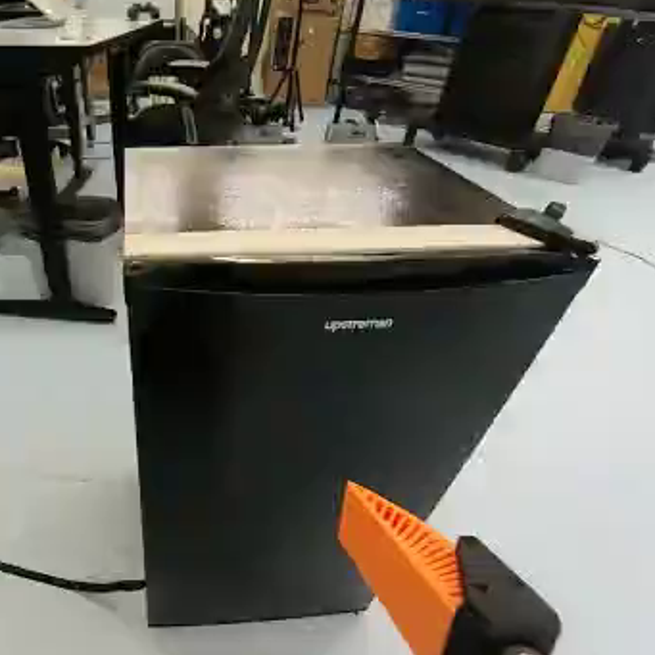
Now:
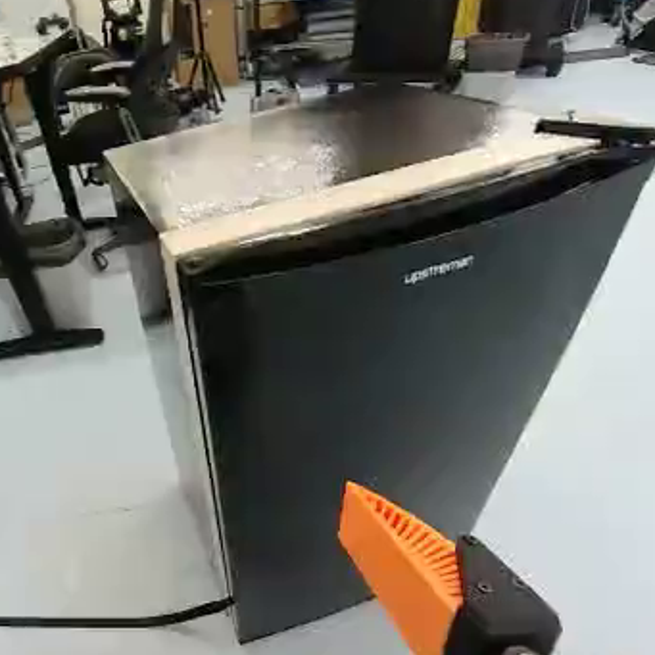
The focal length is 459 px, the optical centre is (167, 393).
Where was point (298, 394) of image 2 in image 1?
[221, 405]
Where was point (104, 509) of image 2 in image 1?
[66, 476]
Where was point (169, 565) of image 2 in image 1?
[108, 540]
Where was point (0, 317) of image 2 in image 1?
[25, 277]
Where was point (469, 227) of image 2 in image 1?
[399, 293]
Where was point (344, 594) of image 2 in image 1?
[250, 608]
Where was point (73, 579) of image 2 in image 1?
[19, 530]
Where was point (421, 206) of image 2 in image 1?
[354, 264]
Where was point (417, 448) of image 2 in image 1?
[335, 485]
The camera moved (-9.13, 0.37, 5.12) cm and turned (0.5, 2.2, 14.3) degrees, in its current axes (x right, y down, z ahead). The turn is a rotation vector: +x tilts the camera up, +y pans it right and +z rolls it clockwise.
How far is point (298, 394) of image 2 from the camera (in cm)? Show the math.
In image 1: (221, 405)
Lens distortion: small
Corrected for the turn = (221, 405) rotated by (-0.5, -2.2, -14.3) degrees = (205, 397)
Shift in x = 205 - 298 = -93 px
Pixels from centre = 205 - 167 = 38 px
Depth = (focal length · move right - pixels from centre · move ahead) / shift = (459 · (-9.13) - 38 · 5.12) / (-93) = (-4190.67 - 194.56) / (-93) = -4385.23 / (-93) = 47.2 cm
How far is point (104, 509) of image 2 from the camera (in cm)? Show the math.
In image 1: (66, 476)
Lens distortion: small
Corrected for the turn = (66, 476) rotated by (-0.5, -2.2, -14.3) degrees = (72, 506)
Shift in x = 72 - 104 = -32 px
Pixels from centre = 72 - 167 = -95 px
Depth = (focal length · move right - pixels from centre · move ahead) / shift = (459 · (-9.13) - (-95) · 5.12) / (-32) = (-4190.67 - (-486.4)) / (-32) = -3704.27 / (-32) = 115.8 cm
